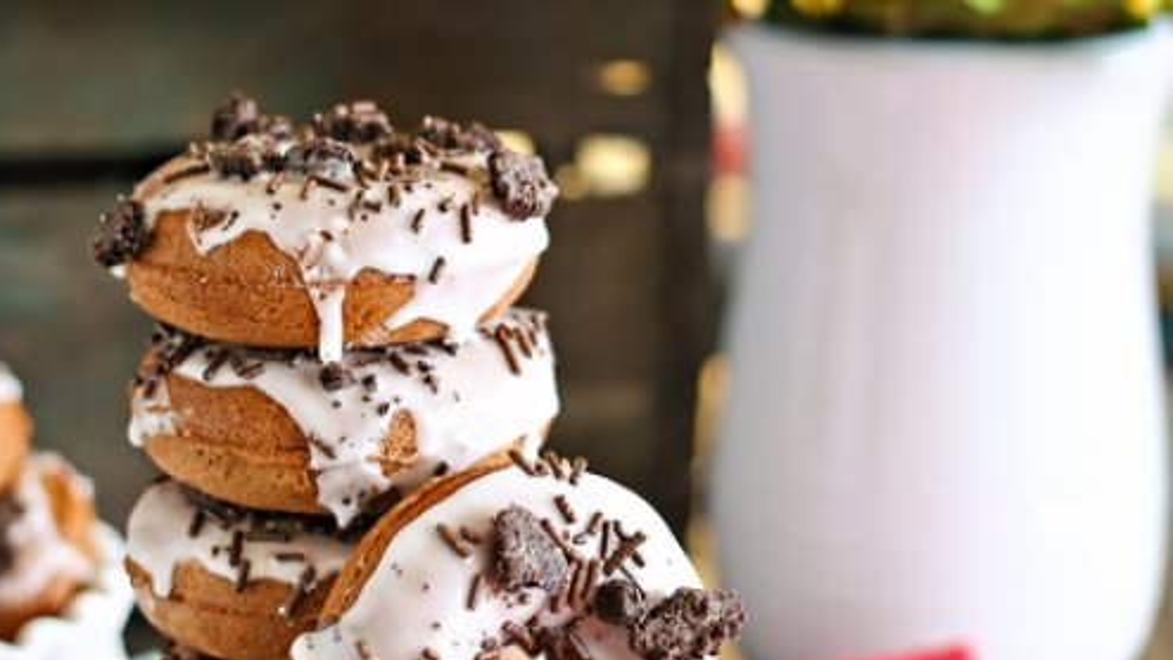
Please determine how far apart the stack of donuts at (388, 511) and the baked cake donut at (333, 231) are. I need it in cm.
Somewhere around 5.1 cm.
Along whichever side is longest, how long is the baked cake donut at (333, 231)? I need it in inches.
Roughly 3.1 in.
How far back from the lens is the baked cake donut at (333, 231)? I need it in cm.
It's 53.6 cm away.
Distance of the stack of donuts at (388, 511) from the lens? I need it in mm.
That's 552 mm.
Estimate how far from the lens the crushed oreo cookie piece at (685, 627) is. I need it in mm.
It's about 536 mm away.
